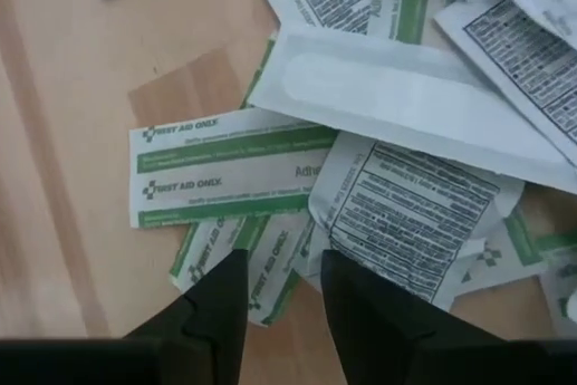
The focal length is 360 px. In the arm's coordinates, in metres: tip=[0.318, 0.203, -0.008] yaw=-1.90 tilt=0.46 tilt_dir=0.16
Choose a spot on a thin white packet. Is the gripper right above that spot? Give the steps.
Thin white packet: at (409, 208)
Going straight down, the gripper lands at: (286, 263)
Gap right in the picture ≈ 0.034 m
Gap up in the picture ≈ 0.016 m
Picture right, in the arm's axes = (cos(yaw), sin(yaw)) = (cos(-1.90), sin(-1.90)) = (-0.323, -0.946)
Picture up, in the arm's axes = (-sin(yaw), cos(yaw)) = (0.946, -0.323)
Move = gap right × picture right + gap up × picture up = 0.034 × (-0.323, -0.946) + 0.016 × (0.946, -0.323) = (0.004, -0.037) m
Target = tip + move = (0.318, 0.203) + (0.004, -0.037) = (0.322, 0.166) m
Length of the move = √(0.004² + (-0.037)²) = 0.037 m
Lined up (within 0.02 m)? 0.037 ≥ 0.02, so no
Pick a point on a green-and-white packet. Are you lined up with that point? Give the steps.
Green-and-white packet: at (275, 234)
Going straight down, the gripper lands at: (286, 263)
Gap right in the picture ≈ -0.004 m
Gap up in the picture ≈ 0.008 m
Picture right, in the arm's axes = (cos(yaw), sin(yaw)) = (cos(-1.90), sin(-1.90)) = (-0.323, -0.946)
Picture up, in the arm's axes = (-sin(yaw), cos(yaw)) = (0.946, -0.323)
Move = gap right × picture right + gap up × picture up = -0.004 × (-0.323, -0.946) + 0.008 × (0.946, -0.323) = (0.009, 0.001) m
Target = tip + move = (0.318, 0.203) + (0.009, 0.001) = (0.327, 0.204) m
Length of the move = √(0.009² + 0.001²) = 0.009 m
Lined up (within 0.02 m)? 0.009 < 0.02, so yes
